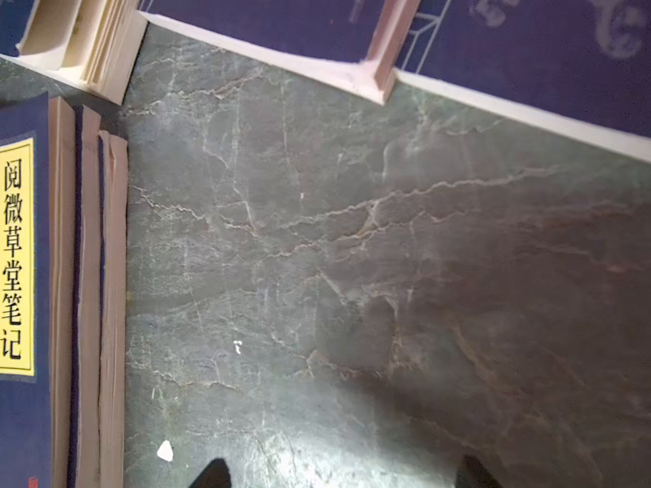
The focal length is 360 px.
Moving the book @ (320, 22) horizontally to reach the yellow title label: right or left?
left
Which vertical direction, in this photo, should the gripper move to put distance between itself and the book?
down
